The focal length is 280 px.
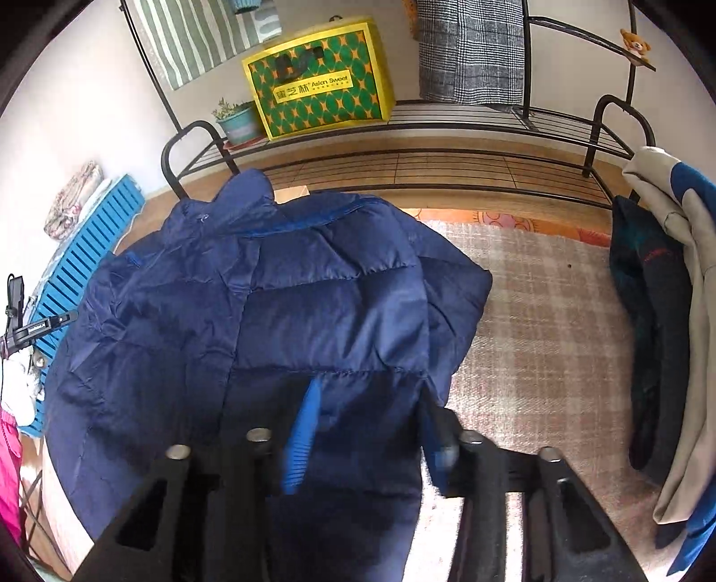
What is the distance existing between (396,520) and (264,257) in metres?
0.17

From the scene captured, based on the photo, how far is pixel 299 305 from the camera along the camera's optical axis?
151 millimetres

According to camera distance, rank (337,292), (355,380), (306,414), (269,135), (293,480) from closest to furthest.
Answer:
(293,480)
(306,414)
(355,380)
(337,292)
(269,135)

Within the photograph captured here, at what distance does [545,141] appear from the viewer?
0.84 metres

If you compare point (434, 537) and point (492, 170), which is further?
point (492, 170)

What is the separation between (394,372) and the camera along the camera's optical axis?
4.66 inches

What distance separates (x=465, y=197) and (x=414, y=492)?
0.79 meters

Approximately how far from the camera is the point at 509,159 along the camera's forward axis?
814mm

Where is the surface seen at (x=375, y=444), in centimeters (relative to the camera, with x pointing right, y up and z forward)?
(0.7, -6.2, 10.0)

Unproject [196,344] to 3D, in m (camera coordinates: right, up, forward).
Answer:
(-0.100, -0.031, 0.148)

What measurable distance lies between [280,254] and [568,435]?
20.8 centimetres

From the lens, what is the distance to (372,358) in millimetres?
128

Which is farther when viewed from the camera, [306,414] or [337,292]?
[337,292]

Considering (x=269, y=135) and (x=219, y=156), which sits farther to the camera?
(x=219, y=156)

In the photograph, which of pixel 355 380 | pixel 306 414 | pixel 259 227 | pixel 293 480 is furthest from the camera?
pixel 259 227

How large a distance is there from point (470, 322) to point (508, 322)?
32 millimetres

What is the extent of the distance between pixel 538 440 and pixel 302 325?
141 mm

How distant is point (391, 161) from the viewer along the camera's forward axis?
0.89 m

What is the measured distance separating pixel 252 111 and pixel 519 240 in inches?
33.63

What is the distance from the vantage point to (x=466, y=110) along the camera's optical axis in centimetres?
59.8

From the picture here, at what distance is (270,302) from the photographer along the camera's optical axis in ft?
0.52

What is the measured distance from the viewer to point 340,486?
92 mm

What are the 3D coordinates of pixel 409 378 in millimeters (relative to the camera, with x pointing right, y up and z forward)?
(22, -38, 115)
